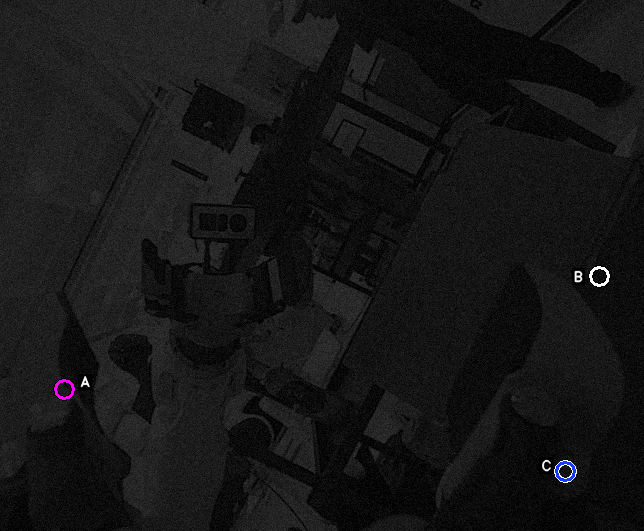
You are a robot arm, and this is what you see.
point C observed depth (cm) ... 7.7
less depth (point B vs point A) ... point A
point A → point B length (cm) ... 32.5
